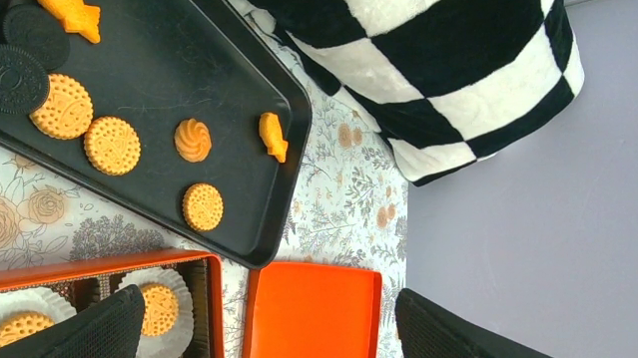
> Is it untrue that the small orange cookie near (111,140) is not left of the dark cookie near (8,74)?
No.
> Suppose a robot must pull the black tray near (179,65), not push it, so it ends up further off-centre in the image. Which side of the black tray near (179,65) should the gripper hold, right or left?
Left.
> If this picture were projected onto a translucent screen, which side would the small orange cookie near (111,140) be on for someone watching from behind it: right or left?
Right.
